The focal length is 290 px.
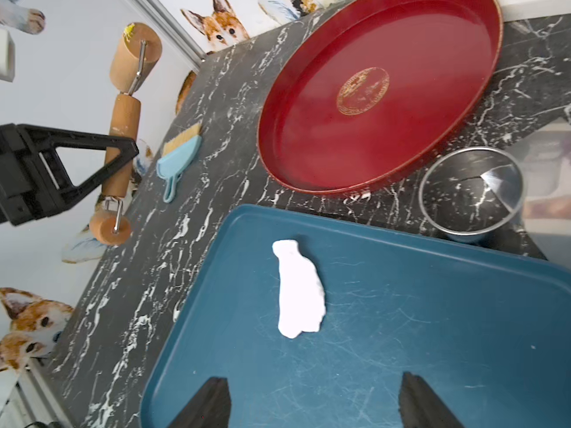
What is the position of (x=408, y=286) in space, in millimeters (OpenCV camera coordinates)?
(103, 57, 234)

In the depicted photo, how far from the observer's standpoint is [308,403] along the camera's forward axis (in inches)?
9.55

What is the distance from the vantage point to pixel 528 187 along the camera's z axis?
8.33 inches

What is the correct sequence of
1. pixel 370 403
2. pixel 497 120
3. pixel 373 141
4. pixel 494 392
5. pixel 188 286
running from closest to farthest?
pixel 494 392, pixel 370 403, pixel 497 120, pixel 373 141, pixel 188 286

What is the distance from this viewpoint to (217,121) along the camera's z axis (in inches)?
22.92

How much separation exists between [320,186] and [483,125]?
17.4 centimetres

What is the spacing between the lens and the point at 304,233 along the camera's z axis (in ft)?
1.08

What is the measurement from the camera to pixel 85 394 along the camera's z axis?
460mm

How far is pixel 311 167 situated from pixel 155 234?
0.32 metres

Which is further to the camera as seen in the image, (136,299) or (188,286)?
(136,299)

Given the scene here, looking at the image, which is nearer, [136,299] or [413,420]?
[413,420]

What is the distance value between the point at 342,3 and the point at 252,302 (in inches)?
18.59

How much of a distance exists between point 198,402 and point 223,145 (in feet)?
1.59

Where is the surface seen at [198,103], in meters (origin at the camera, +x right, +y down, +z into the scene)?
(-0.185, -0.225, 0.674)

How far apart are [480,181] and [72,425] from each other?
1.947ft

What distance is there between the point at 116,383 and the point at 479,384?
17.71 inches

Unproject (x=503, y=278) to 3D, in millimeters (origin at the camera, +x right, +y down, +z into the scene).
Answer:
(157, 43, 195)

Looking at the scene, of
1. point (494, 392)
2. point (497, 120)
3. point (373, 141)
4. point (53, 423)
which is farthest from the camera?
point (53, 423)

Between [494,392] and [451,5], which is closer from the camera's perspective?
[494,392]

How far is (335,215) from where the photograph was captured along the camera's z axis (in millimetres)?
319

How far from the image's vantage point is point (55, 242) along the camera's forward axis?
63.9 cm

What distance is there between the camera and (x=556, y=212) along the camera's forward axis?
0.635 ft

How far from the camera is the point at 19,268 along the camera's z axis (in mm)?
603
